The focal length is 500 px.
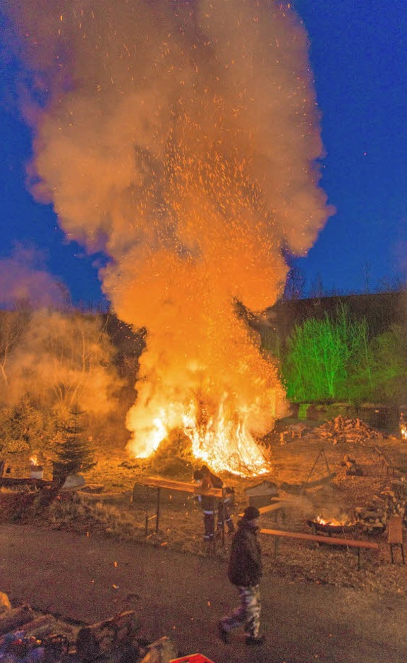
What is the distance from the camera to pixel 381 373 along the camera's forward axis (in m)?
31.1

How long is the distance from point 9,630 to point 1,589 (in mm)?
1866

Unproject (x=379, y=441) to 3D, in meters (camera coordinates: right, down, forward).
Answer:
(7.35, 4.59, 20.90)

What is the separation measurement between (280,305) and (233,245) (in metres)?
26.0

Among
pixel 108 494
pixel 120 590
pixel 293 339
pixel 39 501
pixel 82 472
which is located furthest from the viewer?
pixel 293 339

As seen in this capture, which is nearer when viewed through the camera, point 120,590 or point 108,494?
point 120,590

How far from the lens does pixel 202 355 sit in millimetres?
16878

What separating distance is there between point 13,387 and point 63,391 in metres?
2.56

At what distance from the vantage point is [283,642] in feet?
16.4

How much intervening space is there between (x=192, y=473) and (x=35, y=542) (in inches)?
268

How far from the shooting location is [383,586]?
21.3 feet

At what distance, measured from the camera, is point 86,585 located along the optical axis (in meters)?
6.40

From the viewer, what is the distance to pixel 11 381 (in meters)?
23.5

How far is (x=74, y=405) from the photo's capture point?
2125 cm

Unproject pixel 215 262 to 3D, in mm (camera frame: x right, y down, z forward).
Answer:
(407, -2330, 16818)

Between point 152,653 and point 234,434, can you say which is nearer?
point 152,653

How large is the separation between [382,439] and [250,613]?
58.5 ft

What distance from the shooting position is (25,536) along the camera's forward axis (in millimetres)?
8604

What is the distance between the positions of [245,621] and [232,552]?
2.09ft

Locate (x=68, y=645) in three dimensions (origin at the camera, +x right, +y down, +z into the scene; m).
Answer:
(-1.24, 2.89, 4.63)

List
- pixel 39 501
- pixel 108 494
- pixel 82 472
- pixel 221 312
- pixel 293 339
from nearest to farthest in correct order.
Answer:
1. pixel 39 501
2. pixel 108 494
3. pixel 82 472
4. pixel 221 312
5. pixel 293 339

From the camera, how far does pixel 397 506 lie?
32.5ft
